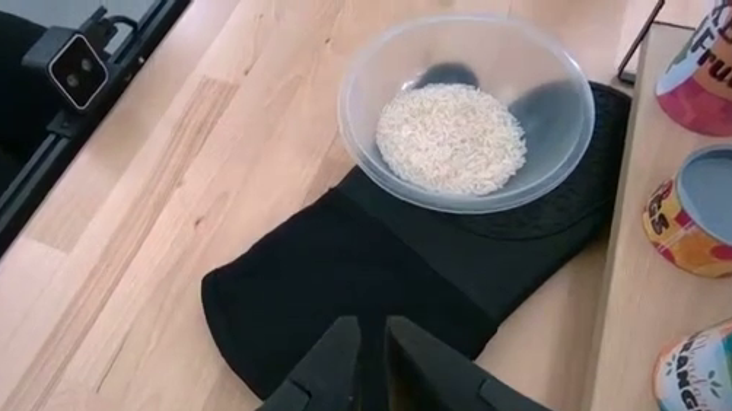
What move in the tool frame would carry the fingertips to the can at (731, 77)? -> right: 214 mm, up: 60 mm and forward: 187 mm
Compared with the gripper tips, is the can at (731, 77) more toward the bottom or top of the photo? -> top
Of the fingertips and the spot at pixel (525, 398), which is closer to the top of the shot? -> the fingertips
